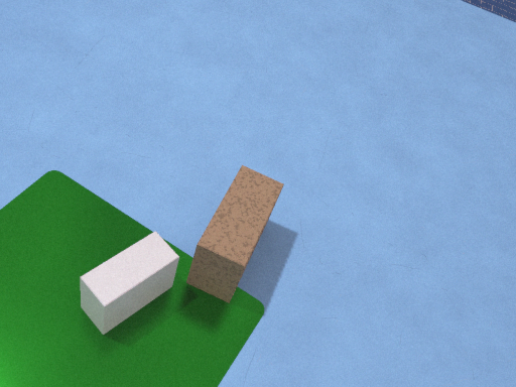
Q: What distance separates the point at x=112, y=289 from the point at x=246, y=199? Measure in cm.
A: About 15 centimetres.
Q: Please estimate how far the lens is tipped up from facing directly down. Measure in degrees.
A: About 40°.
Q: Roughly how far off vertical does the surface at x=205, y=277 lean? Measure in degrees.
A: About 0°.
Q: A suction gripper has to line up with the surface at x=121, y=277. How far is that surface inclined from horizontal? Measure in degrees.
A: About 0°.
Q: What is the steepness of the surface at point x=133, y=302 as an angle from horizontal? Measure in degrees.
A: About 90°.
